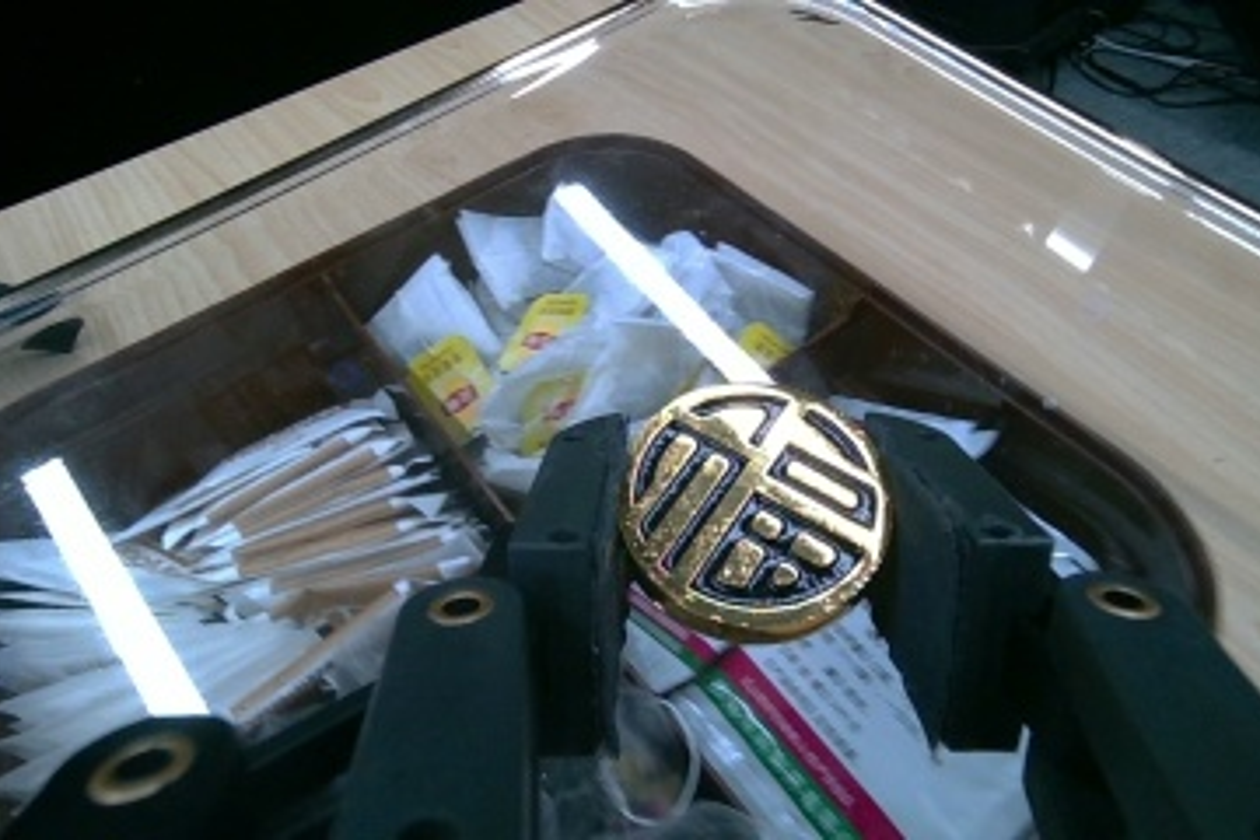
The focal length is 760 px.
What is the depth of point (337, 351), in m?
0.264
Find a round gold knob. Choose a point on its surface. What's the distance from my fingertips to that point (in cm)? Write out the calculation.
Where the fingertips would meet: pixel (737, 464), depth ≈ 11.2 cm
Round gold knob: pixel (754, 512), depth ≈ 9.0 cm
Ahead = object depth - fingertip depth = 9.0 - 11.2 = -2.2 cm
Right of the fingertips ≈ 0.0 cm
Down from the fingertips ≈ 0.5 cm
Distance = √(ahead² + right² + down²) = √((-2.2)² + 0.0² + 0.5²) = 2.3 cm
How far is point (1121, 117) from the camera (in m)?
1.543
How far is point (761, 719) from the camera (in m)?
0.171
